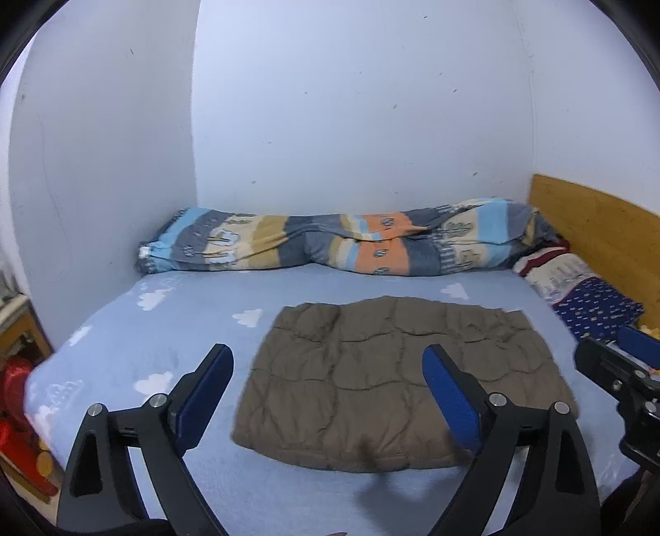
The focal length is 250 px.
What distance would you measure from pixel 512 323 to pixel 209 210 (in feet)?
4.205

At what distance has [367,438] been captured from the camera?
253mm

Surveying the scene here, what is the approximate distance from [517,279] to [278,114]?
51.69 inches

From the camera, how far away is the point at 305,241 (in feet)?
2.835

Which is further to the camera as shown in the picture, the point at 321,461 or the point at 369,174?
the point at 369,174

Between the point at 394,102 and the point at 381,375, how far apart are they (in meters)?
1.224

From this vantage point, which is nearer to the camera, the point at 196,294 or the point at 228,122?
the point at 196,294

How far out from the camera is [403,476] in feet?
0.840

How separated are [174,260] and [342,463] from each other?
88.7 cm

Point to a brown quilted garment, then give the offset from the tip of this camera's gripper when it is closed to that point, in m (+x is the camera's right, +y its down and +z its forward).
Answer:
(396, 379), offset (0.092, 0.105, 0.180)

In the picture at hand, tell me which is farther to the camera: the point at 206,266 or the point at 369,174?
the point at 369,174

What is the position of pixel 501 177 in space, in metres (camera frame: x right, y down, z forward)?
(0.964, -0.541, 1.092)

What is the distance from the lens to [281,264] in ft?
2.860

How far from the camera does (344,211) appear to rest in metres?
1.283

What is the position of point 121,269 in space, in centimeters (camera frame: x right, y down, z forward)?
(-80.7, -2.4, 75.0)

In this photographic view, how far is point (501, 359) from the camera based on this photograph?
324 mm

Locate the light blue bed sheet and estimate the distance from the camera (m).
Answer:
(173, 330), 0.561 m

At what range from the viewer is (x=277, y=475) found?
26.4 cm

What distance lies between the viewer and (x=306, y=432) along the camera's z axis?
268 mm
